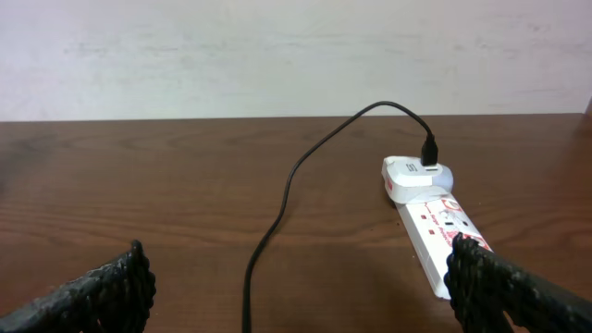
Question: At what distance from the camera does the white adapter at <418, 184> appear?
Answer: ~12.7in

Question: left or right to line up w/ the white adapter at <418, 184>?
Answer: Right

